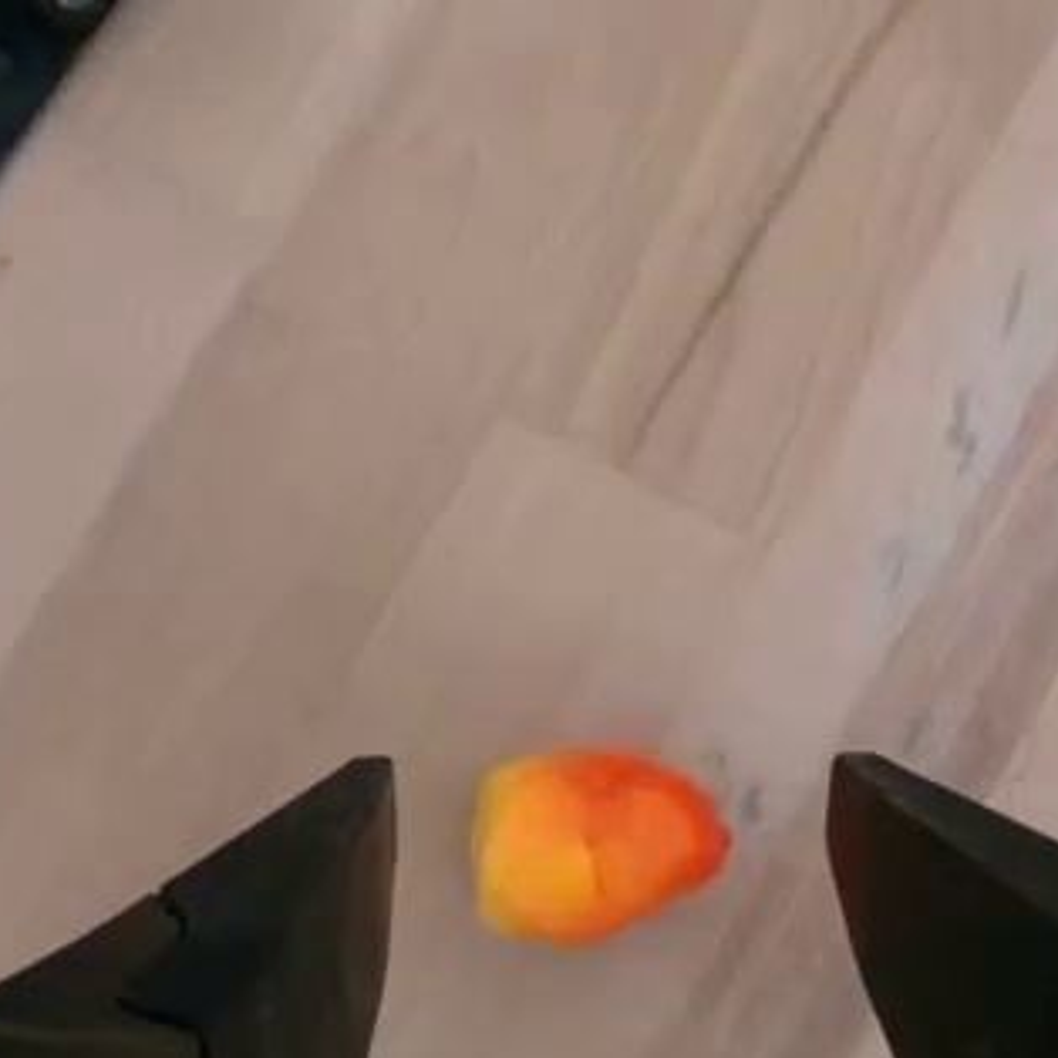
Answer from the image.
length estimate for the red-yellow fruit (inches) ... 1.4
object width the red-yellow fruit (inches) ... 1.0
sensor-to-red-yellow fruit distance (inches) ... 5.5
